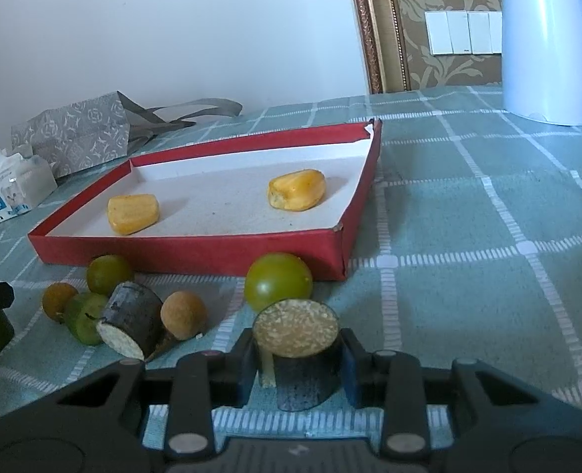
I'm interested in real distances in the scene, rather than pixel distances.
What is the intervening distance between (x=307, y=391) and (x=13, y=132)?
0.781 metres

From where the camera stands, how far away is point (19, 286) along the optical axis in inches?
11.71

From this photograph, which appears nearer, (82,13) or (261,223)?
(261,223)

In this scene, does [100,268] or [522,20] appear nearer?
[100,268]

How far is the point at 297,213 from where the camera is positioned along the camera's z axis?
289 millimetres

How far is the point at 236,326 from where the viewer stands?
0.653 ft

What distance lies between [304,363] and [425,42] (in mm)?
706

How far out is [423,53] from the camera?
24.89 inches

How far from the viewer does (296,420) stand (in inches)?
5.47

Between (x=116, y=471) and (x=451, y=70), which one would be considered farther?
(x=451, y=70)

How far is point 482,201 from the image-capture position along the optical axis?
0.839 feet

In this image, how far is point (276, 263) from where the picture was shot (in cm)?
18.8

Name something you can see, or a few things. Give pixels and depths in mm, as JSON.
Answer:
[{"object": "white kettle", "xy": [557, 36], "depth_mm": 324}]

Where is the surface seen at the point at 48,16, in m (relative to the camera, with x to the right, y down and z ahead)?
(-0.675, -0.616, 0.732)

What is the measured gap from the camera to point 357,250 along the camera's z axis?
236 millimetres

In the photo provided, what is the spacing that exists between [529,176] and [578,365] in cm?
20.2

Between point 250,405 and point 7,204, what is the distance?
0.596 meters

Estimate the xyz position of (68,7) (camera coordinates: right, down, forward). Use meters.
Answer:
(-0.593, -0.616, 0.719)
